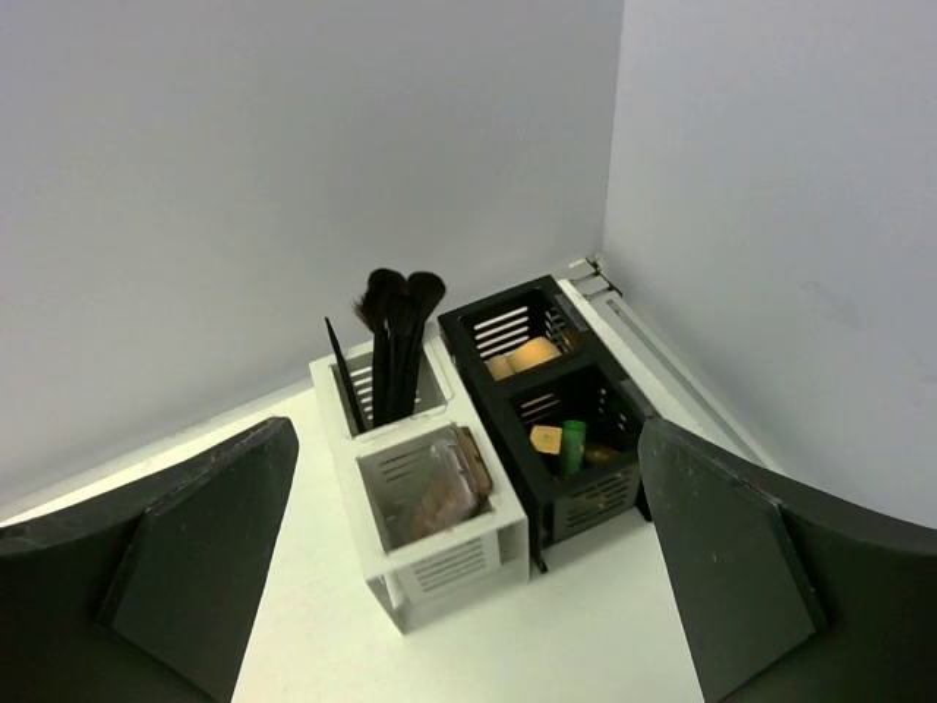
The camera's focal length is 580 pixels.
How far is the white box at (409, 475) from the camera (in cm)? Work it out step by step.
Actual span: about 10.5 cm
Edges: (344, 503), (489, 441)
Apparent span = sqrt((489 - 344)^2 + (503 - 441)^2) = 158 px
Distance from the camera = focal length * actual span / apparent span = 580 * 10.5 / 158 = 38.5 cm
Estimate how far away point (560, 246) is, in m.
0.681
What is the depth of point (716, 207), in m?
0.505
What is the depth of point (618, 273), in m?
0.696
